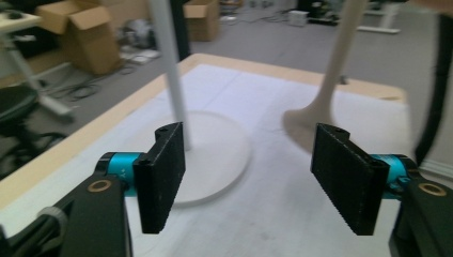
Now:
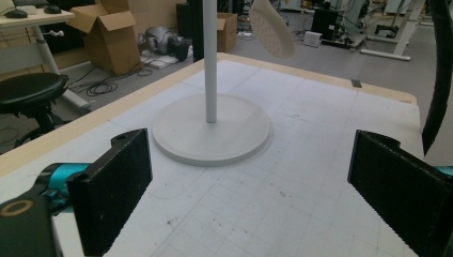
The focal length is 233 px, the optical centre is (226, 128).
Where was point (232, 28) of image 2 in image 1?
[214, 14]
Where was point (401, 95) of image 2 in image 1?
[388, 91]
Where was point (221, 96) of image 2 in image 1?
[197, 114]
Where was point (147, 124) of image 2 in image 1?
hidden
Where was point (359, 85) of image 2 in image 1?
[345, 82]
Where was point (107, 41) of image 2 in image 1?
[82, 40]
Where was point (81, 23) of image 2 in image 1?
[52, 23]
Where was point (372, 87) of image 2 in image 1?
[359, 83]
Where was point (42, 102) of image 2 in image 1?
[15, 120]
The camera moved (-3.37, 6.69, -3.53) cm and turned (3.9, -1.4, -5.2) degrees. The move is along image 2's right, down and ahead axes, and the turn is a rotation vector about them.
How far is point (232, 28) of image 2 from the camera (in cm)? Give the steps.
Same point in image 1: (214, 14)
Lens distortion: small
Corrected for the turn = (214, 14) rotated by (-3.9, 1.4, 5.2) degrees = (229, 33)
Disparity in y = 33 - 28 = 5 px, too small to triangulate
Depth ~ 262.2 cm
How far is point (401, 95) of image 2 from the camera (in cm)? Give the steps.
Same point in image 1: (388, 91)
Lens distortion: small
Corrected for the turn = (388, 91) rotated by (-3.9, 1.4, 5.2) degrees = (398, 122)
Disparity in y = 122 - 95 = 27 px
Pixels from centre = 122 - 128 = -6 px
Depth = (focal length * move down - pixels from centre * move ahead) / disparity = (233 * 6.69 - (-6) * (-3.53)) / 27 = (1558.77 - 21.18) / 27 = 1537.59 / 27 = 56.9 cm
